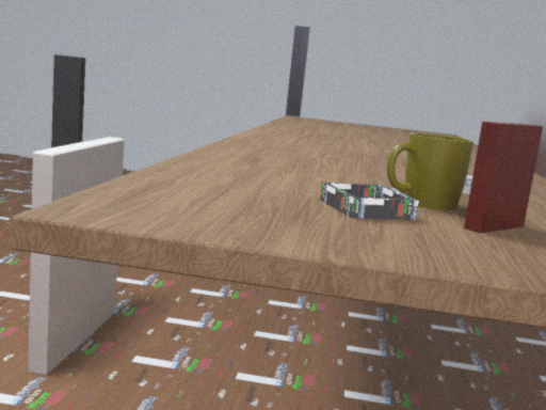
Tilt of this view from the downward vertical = 78 deg
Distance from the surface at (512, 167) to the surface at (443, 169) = 10cm
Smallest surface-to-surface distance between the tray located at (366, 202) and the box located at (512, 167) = 5cm
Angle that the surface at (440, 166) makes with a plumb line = 2 deg
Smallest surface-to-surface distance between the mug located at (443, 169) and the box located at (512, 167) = 6cm
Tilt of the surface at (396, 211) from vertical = 0 deg
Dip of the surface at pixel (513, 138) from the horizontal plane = 90 deg
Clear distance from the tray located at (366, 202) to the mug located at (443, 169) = 1cm
